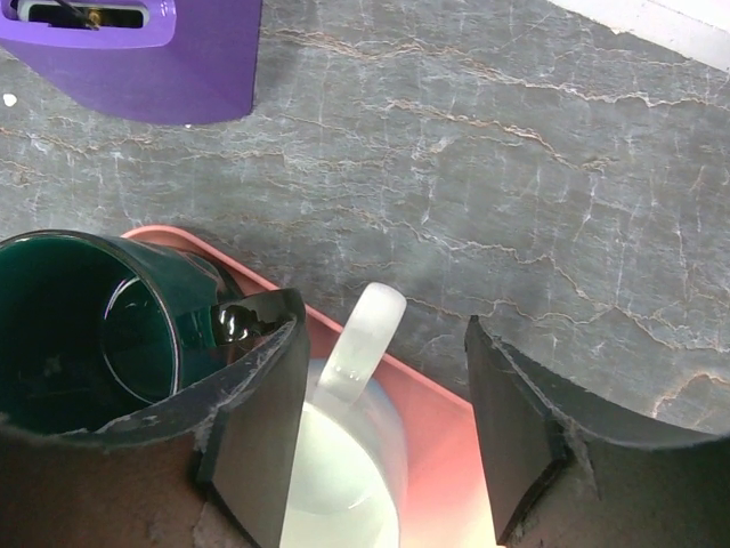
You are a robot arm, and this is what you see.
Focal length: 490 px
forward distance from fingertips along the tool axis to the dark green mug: 46mm
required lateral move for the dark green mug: left
